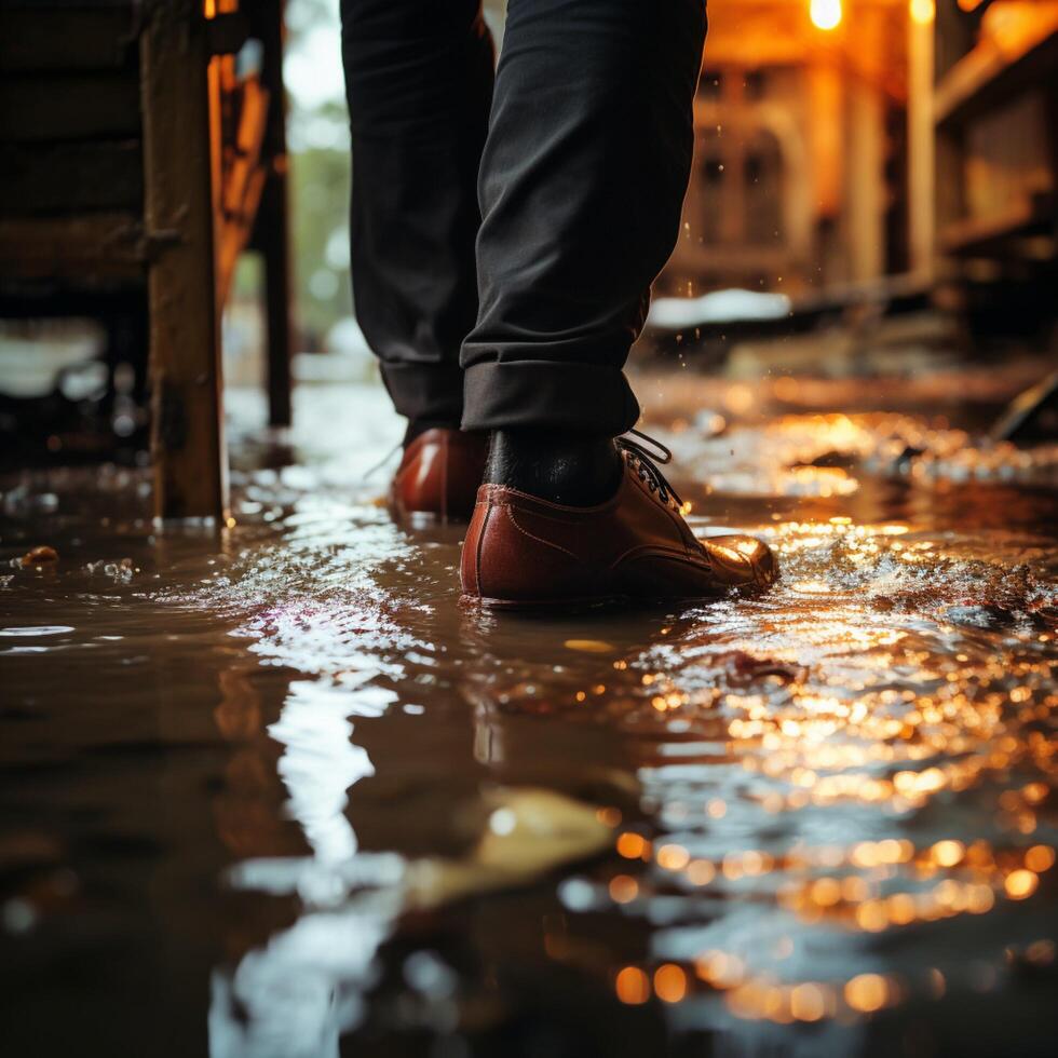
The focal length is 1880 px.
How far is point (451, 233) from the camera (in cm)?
217.1
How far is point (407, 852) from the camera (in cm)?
109.0
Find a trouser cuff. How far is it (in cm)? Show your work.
Position in the image: (547, 397)
Edge pixels: (463, 391), (638, 404)
Size in the image = sqrt((638 - 463)^2 + (404 - 391)^2) = 175 px
Real size ≈ 14.6 cm
Distance = focal length * real size / size in the image = 1880 * 14.6 / 175 = 156.8 cm
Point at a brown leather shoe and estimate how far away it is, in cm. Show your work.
Position in the image: (601, 548)
Edge pixels: (463, 546), (770, 551)
Size in the image = sqrt((770 - 463)^2 + (551 - 546)^2) = 307 px
Real size ≈ 26.2 cm
Distance = focal length * real size / size in the image = 1880 * 26.2 / 307 = 160.4 cm
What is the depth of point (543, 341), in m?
1.548
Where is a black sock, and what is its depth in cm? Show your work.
Position in the image: (555, 465)
Edge pixels: (489, 456), (620, 474)
Size in the image = sqrt((620 - 489)^2 + (474 - 456)^2) = 132 px
Real size ≈ 11.2 cm
Distance = focal length * real size / size in the image = 1880 * 11.2 / 132 = 159.5 cm
